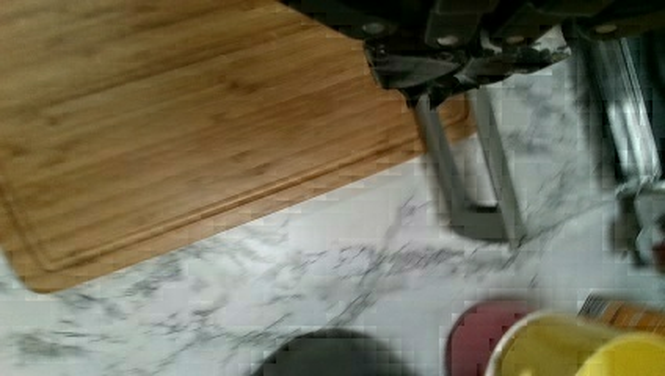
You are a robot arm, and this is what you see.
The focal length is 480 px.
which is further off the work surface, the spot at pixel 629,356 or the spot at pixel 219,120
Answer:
spot at pixel 629,356
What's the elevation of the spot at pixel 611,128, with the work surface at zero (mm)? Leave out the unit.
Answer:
27
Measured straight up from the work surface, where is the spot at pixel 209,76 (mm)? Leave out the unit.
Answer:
16
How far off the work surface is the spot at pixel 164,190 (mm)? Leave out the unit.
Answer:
15
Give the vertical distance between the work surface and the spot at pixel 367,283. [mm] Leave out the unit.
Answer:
0
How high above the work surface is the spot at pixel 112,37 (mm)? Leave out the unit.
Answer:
16
